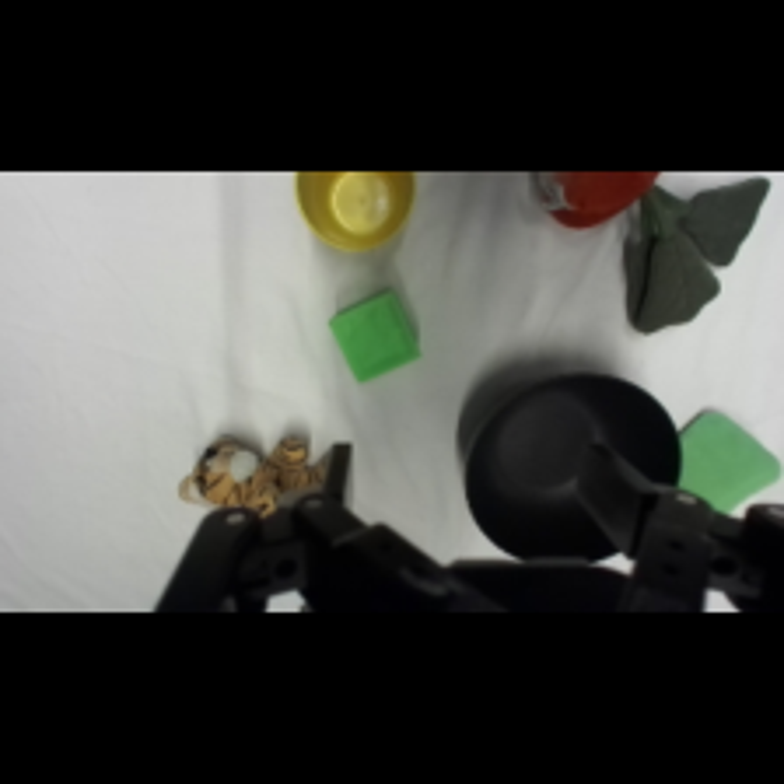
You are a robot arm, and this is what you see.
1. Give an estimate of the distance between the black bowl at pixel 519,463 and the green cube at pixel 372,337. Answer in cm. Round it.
19cm
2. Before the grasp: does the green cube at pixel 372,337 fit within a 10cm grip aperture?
yes
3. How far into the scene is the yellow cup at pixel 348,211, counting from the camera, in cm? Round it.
35cm
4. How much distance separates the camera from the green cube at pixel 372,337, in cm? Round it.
33cm
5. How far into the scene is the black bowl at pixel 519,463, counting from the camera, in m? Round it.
0.41m
